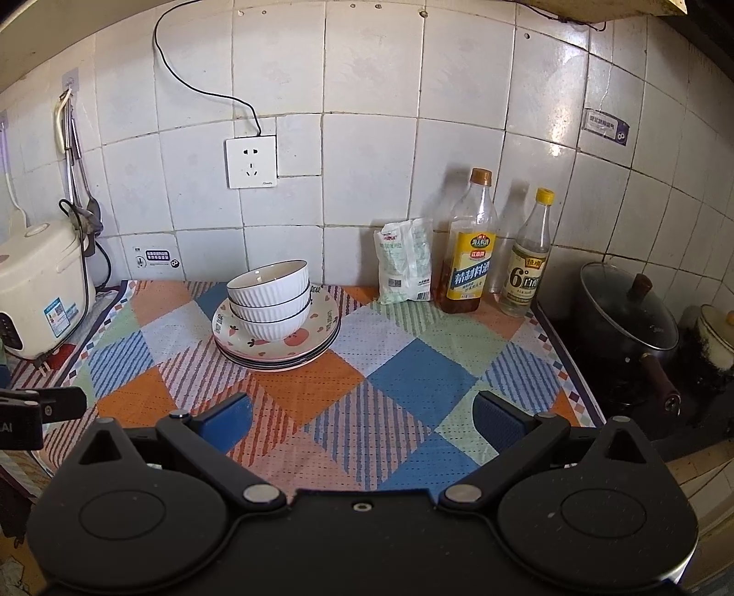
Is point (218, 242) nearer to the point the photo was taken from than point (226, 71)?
nope
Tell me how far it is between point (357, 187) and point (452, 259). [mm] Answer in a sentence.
The 3D distance between point (357, 187) and point (452, 259) comes to 203 millimeters.
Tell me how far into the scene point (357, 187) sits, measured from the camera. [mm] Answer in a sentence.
The distance from the camera to point (357, 187) comes out to 551 millimeters.
